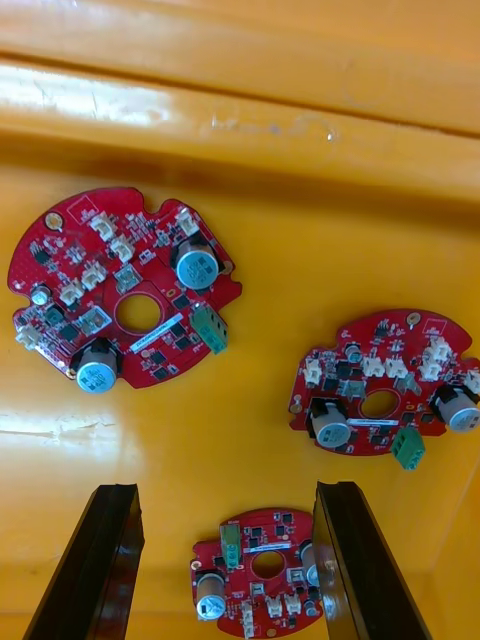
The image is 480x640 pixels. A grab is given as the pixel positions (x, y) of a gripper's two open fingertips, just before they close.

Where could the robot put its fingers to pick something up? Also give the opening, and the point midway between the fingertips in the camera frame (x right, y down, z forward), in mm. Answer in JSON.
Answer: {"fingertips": [[45, 353], [141, 370]], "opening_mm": 41, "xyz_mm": [-60, 23, 172]}

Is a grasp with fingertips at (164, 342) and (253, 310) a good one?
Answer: Yes

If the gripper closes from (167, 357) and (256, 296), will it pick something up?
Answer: Yes

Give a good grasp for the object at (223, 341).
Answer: [[177, 345], [240, 306]]

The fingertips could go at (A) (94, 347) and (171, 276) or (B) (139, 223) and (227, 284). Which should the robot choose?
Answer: B

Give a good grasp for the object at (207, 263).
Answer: [[153, 290], [233, 209]]

